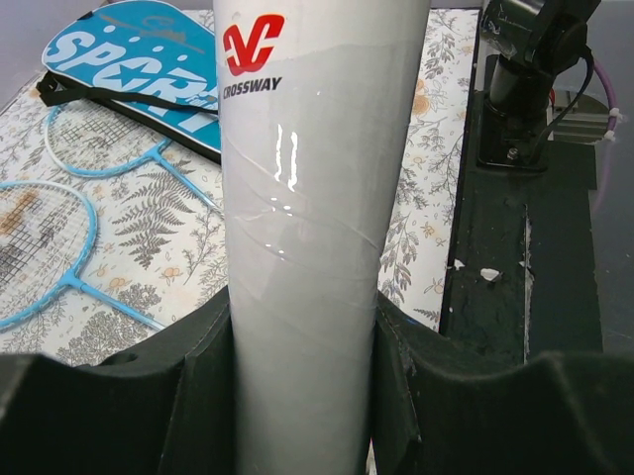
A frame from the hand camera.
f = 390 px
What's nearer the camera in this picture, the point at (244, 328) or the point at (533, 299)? point at (244, 328)
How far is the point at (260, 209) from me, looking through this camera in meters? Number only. 0.091
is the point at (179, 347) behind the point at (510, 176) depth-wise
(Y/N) N
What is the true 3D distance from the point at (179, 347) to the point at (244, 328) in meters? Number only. 0.020
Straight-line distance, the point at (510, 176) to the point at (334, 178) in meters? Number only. 0.385
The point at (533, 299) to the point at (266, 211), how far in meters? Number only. 0.321
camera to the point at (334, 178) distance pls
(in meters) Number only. 0.087
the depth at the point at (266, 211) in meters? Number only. 0.090
